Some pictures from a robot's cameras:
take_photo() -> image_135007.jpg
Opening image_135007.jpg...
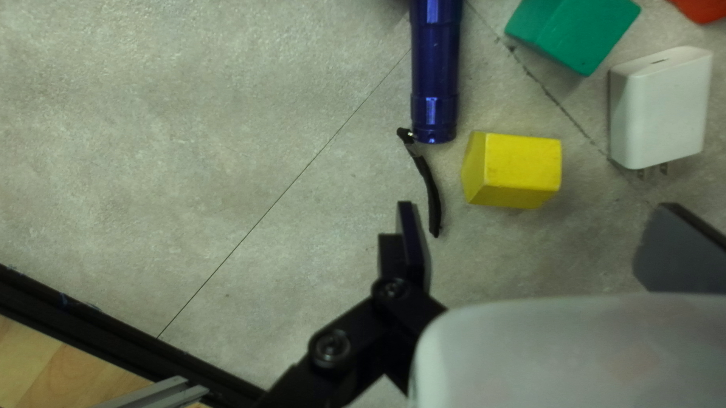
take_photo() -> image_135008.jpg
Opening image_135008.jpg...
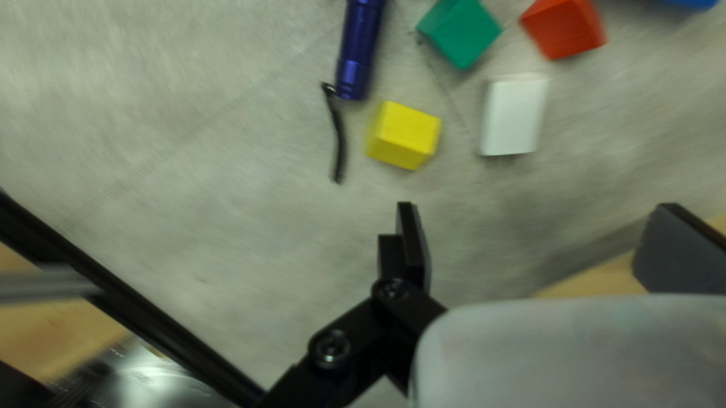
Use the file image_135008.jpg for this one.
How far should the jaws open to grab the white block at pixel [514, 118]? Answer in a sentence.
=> It's about 4 cm across.
